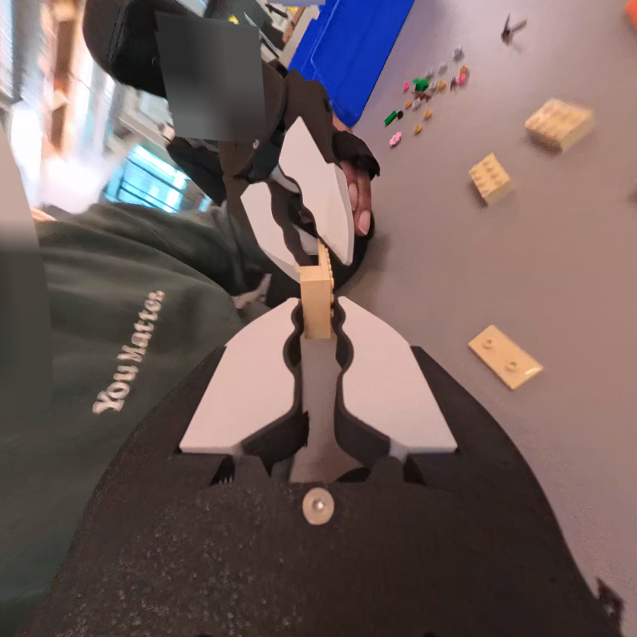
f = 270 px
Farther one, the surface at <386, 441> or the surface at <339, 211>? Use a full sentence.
Out of the surface at <386, 441> and the surface at <339, 211>, the one further from the camera is the surface at <339, 211>.

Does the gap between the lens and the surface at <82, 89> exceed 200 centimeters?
yes

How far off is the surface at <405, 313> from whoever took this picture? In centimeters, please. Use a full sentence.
The distance from the camera to the surface at <405, 313> comes out to 20.0 centimeters.

